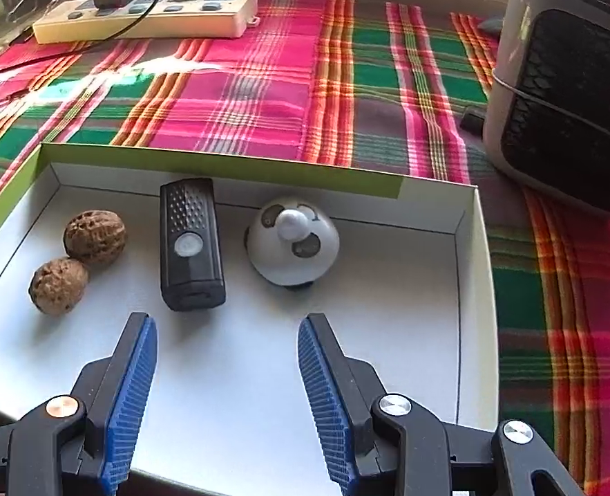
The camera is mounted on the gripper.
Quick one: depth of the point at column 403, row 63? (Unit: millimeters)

335

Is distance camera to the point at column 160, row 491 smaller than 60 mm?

No.

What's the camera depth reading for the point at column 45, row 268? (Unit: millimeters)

168

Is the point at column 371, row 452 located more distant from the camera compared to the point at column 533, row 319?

No.

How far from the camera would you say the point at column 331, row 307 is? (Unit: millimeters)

191

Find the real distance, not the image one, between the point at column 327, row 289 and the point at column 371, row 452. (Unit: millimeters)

122

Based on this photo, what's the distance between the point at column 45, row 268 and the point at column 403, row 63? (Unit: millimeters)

312

